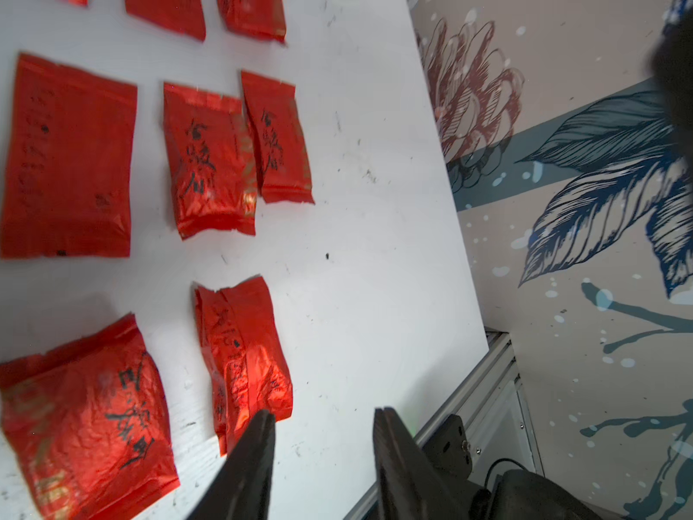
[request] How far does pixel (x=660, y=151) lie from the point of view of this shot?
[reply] The depth is 375 mm.
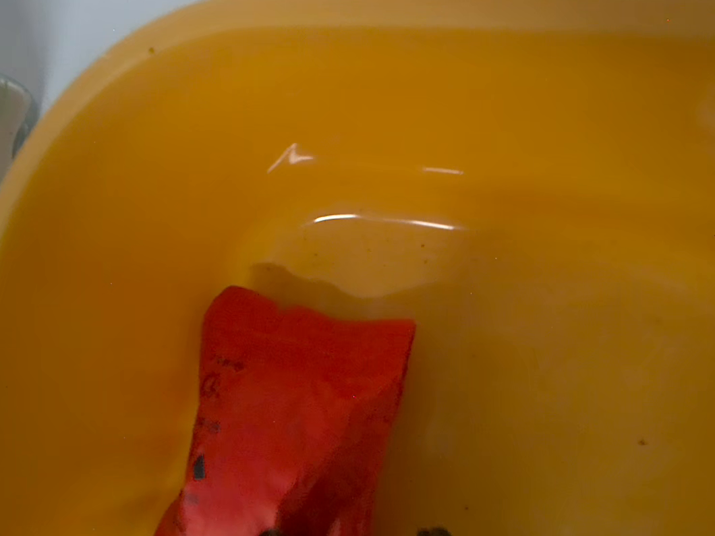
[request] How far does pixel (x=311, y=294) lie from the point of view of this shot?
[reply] The depth is 126 mm.
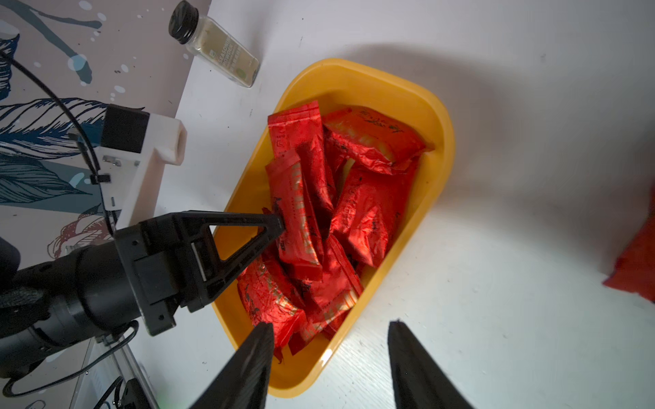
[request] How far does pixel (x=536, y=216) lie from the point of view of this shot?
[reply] The depth is 163 mm.
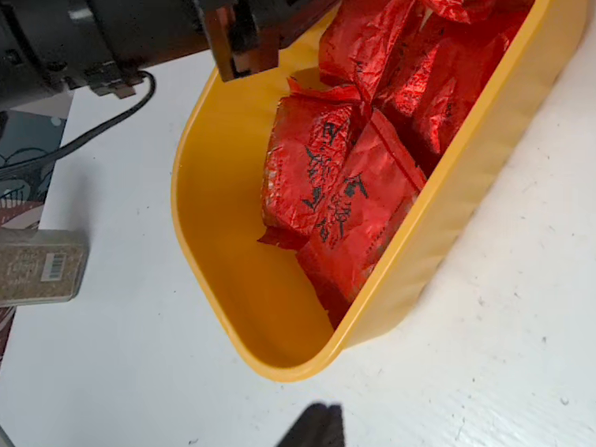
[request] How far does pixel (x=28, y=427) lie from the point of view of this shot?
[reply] The depth is 613 mm.
